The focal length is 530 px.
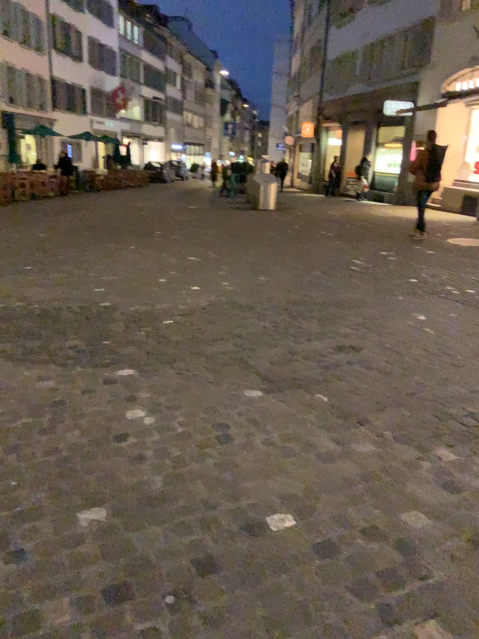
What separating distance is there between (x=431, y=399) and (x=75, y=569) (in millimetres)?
2017

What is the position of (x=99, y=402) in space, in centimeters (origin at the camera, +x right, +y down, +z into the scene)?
(-74, 48, 282)

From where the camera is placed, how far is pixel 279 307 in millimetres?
4562

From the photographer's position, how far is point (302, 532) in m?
1.87

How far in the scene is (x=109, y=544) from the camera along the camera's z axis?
180cm

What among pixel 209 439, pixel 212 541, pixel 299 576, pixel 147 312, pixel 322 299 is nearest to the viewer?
pixel 299 576

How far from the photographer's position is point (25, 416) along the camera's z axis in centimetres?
268

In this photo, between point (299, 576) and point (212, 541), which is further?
point (212, 541)

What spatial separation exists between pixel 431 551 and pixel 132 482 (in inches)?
44.9

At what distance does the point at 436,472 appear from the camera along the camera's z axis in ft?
7.35

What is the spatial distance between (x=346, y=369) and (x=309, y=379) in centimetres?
29

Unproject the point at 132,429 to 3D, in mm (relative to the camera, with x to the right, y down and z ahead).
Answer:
(-510, 560, 2541)

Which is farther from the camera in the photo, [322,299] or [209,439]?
[322,299]

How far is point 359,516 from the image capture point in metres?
1.95

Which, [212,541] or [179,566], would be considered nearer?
[179,566]

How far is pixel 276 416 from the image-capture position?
2.68m

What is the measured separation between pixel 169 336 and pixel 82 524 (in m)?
2.02

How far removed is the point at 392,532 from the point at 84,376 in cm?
196

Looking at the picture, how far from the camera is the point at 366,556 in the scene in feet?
5.76

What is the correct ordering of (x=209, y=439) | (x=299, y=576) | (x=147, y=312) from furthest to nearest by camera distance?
1. (x=147, y=312)
2. (x=209, y=439)
3. (x=299, y=576)

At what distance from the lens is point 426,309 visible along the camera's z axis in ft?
15.0

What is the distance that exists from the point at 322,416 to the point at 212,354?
104 cm

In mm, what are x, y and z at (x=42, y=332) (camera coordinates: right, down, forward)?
(-1455, 145, 3932)
